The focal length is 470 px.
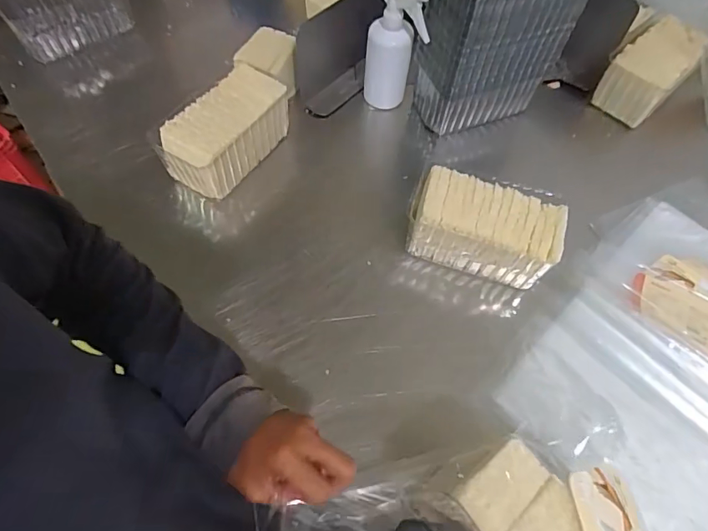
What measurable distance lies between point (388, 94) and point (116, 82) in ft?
1.71

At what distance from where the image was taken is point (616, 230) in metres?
0.71

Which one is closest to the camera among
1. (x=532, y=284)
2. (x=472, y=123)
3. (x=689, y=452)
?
(x=689, y=452)

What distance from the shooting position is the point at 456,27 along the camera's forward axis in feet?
2.10

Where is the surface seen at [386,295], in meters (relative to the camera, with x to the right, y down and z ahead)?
(0.046, 0.044, 0.667)

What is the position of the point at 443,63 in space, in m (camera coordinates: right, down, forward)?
(0.135, -0.304, 0.703)

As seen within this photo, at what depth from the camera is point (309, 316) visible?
644 millimetres

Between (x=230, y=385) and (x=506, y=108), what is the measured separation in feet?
2.24

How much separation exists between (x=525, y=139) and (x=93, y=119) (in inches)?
31.73

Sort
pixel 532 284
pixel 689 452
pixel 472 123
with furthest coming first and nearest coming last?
pixel 472 123
pixel 532 284
pixel 689 452

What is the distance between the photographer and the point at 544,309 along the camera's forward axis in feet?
2.14

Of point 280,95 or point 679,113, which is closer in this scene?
point 280,95

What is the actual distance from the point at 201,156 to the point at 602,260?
592mm

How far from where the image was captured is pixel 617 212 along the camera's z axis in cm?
74.0

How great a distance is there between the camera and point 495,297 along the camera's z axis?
0.67 meters

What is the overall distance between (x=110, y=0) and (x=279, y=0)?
34.4 cm

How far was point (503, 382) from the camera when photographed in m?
0.61

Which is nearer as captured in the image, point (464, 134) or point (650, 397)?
point (650, 397)

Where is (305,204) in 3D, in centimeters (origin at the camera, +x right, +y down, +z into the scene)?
(-7.8, -9.7, 74.8)

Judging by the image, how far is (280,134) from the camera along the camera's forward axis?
778mm

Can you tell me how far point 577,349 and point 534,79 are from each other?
0.45 metres

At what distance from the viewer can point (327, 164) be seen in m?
0.79

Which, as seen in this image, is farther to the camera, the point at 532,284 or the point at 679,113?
the point at 679,113
